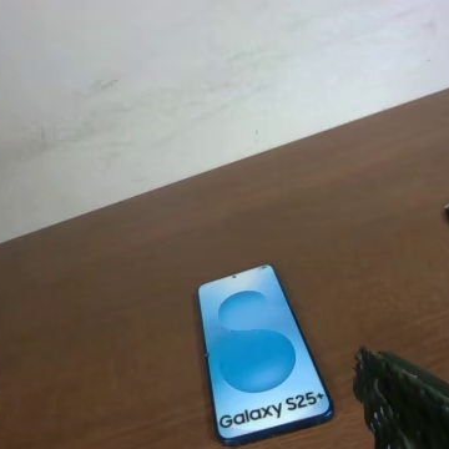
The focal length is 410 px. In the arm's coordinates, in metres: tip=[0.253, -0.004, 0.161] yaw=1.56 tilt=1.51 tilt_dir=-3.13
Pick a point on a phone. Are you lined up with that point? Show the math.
Phone: pixel (271, 398)
Spot straight below the gripper: below the image
Gap right in the image: about 0.006 m
Gap up in the image: about 0.109 m
Image right, in the arm's axes = (cos(yaw), sin(yaw)) = (cos(1.56), sin(1.56)) = (0.011, 1.000)
Image up, in the arm's axes = (-sin(yaw), cos(yaw)) = (-1.000, 0.011)
Move = gap right * image right + gap up * image up = 0.006 * (0.011, 1.000) + 0.109 * (-1.000, 0.011) = (-0.109, 0.007) m
Target = tip + move = (0.253, -0.004) + (-0.109, 0.007) = (0.144, 0.003) m
Length of the move = sqrt((-0.109)^2 + 0.007^2) = 0.109 m
Lined up (within 0.02 m)? 0.109 >= 0.02, so no
